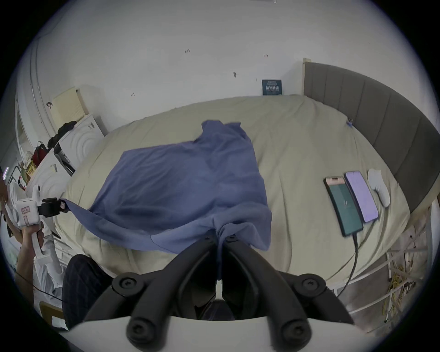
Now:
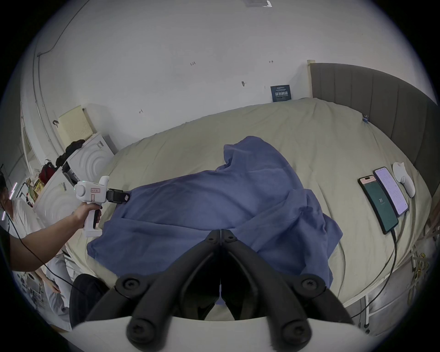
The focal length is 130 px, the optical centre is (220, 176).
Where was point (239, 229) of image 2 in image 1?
[199, 208]
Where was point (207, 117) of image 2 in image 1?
[196, 105]
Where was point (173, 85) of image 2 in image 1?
[166, 71]
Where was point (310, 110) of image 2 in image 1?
[295, 107]
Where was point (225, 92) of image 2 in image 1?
[216, 81]
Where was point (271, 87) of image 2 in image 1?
[263, 81]
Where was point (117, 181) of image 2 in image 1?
[105, 162]
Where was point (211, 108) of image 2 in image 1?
[200, 96]
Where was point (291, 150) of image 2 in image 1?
[262, 144]
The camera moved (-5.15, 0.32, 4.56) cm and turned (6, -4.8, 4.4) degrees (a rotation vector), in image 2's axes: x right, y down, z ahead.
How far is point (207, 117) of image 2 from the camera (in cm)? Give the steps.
Same point in image 1: (196, 105)
Lens distortion: too large to triangulate
Depth ≈ 91.4 cm
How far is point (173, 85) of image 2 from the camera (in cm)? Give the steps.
Same point in image 1: (166, 71)
Lens distortion: too large to triangulate
Depth ≈ 87.5 cm
